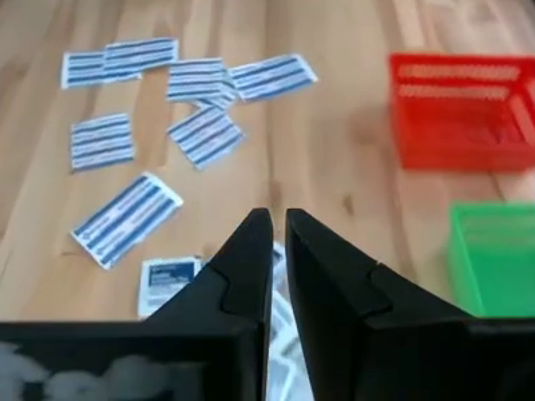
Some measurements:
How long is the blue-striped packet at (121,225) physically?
0.088 meters
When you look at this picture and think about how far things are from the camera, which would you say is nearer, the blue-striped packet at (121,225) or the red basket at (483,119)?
the blue-striped packet
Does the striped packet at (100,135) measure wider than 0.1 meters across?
no
